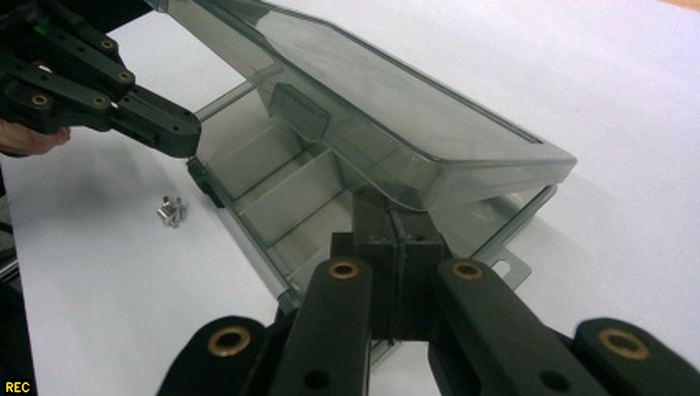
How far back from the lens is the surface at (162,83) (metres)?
0.343 meters
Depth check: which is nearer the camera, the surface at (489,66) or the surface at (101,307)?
the surface at (101,307)
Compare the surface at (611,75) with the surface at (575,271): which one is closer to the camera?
the surface at (575,271)
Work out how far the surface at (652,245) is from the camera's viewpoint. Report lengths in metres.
0.184 meters
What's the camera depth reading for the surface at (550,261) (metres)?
0.189 meters
